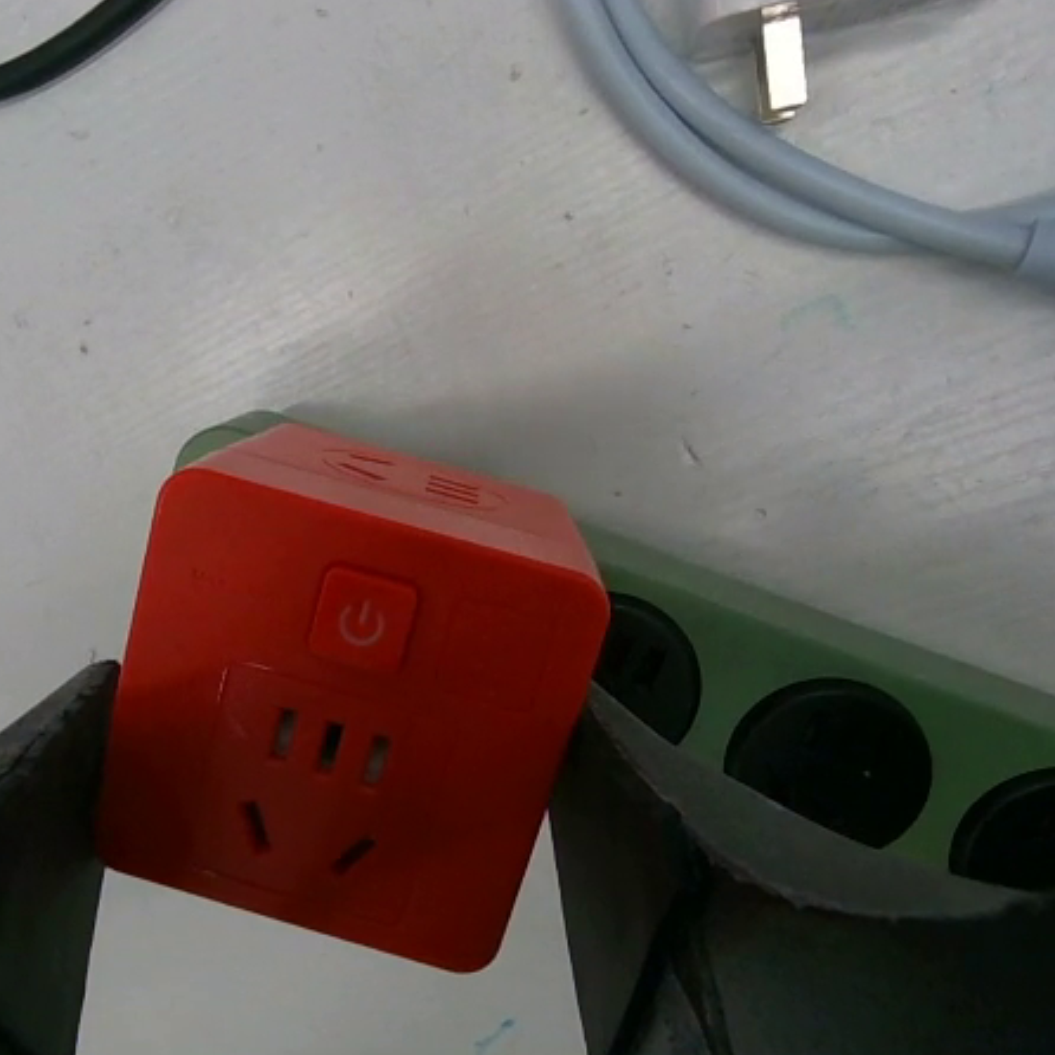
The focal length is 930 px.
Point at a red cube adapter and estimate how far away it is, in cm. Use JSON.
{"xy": [356, 717], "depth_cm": 11.6}
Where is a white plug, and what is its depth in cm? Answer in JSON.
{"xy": [784, 60], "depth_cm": 16.1}
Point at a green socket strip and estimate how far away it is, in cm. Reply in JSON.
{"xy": [817, 696], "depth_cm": 16.8}
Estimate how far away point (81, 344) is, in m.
0.226
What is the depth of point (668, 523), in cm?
20.3
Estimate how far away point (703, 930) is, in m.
0.074
